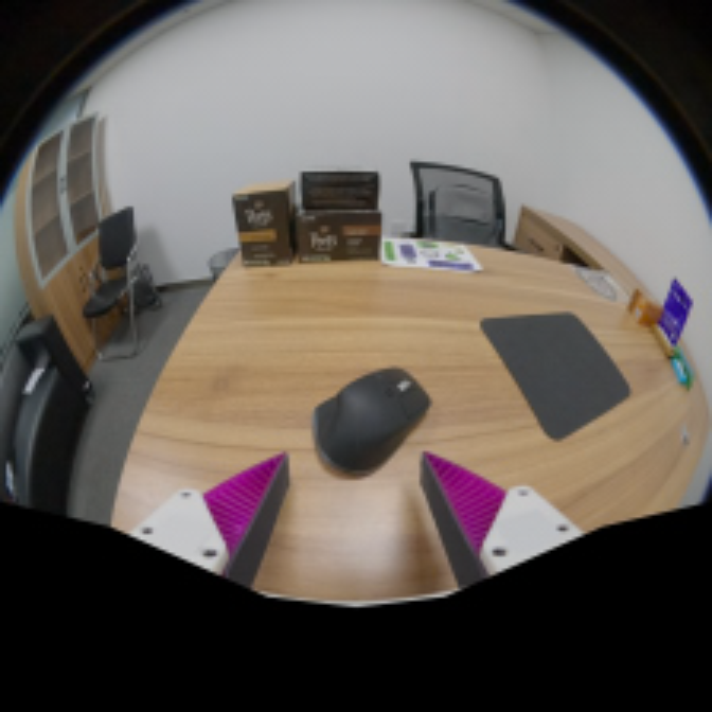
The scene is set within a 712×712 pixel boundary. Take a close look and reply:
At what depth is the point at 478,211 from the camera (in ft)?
2.861

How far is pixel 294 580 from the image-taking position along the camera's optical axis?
0.153 metres

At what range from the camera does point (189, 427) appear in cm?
24.4

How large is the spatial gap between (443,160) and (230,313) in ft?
5.178

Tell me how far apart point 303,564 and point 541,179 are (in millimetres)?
2144

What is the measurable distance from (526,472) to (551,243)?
1228 mm

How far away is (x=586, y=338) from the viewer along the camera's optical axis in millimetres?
357

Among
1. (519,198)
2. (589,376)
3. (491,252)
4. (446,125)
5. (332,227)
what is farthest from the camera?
(519,198)

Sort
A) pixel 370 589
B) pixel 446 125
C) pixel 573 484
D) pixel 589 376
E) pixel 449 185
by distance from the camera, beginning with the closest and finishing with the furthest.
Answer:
1. pixel 370 589
2. pixel 573 484
3. pixel 589 376
4. pixel 449 185
5. pixel 446 125

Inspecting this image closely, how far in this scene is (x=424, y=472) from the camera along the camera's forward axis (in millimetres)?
154

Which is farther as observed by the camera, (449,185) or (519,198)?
(519,198)

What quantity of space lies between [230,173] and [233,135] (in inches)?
10.54

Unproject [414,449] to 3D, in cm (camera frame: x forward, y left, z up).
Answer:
(24.0, -5.3, -8.7)

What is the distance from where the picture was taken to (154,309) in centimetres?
164.5

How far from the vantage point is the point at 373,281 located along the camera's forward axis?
1.449ft

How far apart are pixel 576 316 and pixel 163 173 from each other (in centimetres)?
221.2

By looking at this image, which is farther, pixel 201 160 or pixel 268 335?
pixel 201 160

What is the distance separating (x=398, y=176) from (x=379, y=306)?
1.408 metres

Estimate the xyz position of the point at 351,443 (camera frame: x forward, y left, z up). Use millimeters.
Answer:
(211, 4, -69)

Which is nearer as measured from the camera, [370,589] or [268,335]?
[370,589]

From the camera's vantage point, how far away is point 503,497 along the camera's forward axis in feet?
0.312

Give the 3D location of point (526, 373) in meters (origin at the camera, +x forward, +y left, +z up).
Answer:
(0.302, -0.213, -0.024)

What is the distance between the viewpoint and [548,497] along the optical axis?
0.192 m
